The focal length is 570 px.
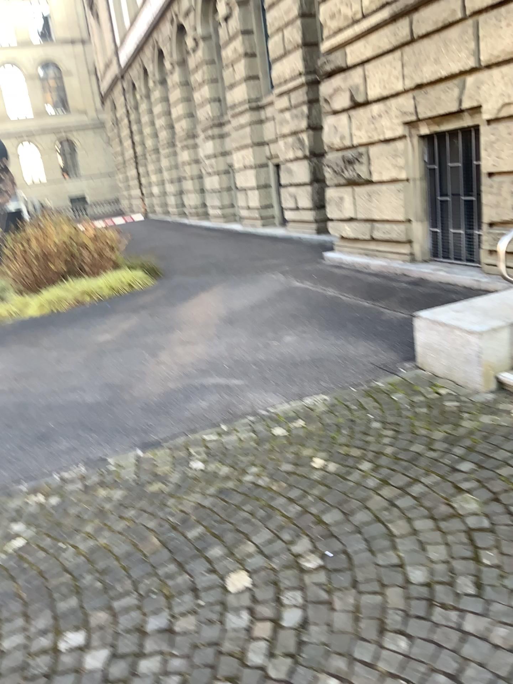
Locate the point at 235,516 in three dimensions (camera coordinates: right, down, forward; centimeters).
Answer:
(-10, 87, 272)

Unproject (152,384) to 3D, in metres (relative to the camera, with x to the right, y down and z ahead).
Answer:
(-0.80, 0.39, 4.43)

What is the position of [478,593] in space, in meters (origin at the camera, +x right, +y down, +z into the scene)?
(0.80, 0.93, 2.05)

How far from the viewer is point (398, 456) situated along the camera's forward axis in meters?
3.02

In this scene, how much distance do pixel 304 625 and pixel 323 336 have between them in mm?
3134

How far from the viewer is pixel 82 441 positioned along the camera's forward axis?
379 cm

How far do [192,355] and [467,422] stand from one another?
238 centimetres

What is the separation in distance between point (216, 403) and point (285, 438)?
770 mm

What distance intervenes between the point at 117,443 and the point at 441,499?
6.70 ft

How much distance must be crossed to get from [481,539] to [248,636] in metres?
1.02

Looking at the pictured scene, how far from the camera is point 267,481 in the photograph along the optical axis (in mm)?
2984

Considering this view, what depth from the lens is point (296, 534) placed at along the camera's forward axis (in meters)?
2.51

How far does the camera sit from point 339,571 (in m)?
2.25

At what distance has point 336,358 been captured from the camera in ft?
14.8

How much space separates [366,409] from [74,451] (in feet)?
6.23

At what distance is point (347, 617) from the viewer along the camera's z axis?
2023 millimetres

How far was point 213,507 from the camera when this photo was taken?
2814 mm

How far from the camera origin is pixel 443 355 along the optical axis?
3873 mm
